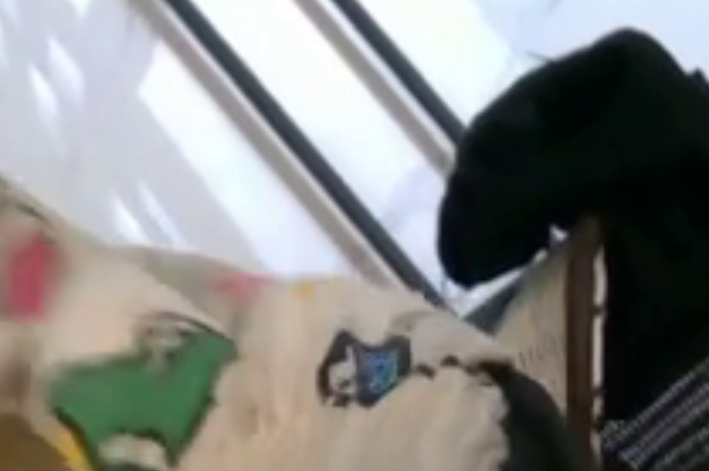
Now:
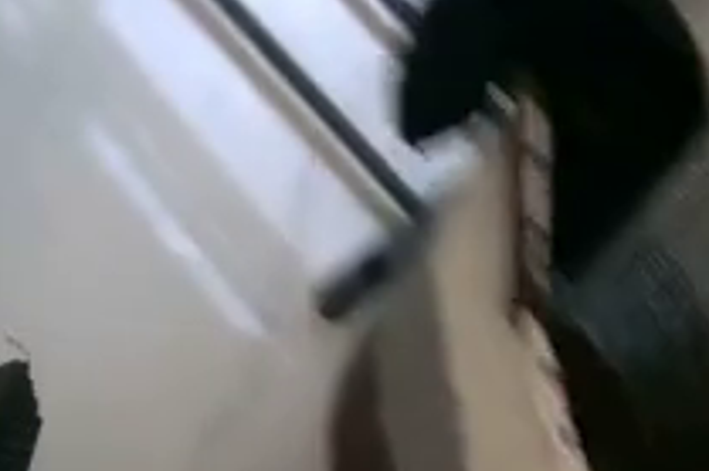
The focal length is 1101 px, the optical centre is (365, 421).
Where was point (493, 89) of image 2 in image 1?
[552, 228]
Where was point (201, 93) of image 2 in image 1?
[235, 190]
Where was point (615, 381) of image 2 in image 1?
out of view
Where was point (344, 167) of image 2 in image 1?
[378, 274]
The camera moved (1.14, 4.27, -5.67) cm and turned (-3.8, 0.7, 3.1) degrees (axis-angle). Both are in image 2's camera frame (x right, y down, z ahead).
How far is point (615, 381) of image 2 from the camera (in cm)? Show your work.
In image 1: out of view, so can't triangulate
Depth ≈ 102.2 cm
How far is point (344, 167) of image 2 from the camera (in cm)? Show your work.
In image 1: (378, 274)
Lens distortion: small
Corrected for the turn = (378, 274) rotated by (3.8, -0.7, -3.1) degrees = (355, 199)
Shift in y = 199 - 167 = 32 px
Pixels from centre = 199 - 421 = -222 px
Depth = (focal length × move down - pixels from centre × move ahead) / shift = (1101 × 4.27 - (-222) × (-5.67)) / 32 = (4701.27 - 1258.74) / 32 = 3442.53 / 32 = 107.6 cm
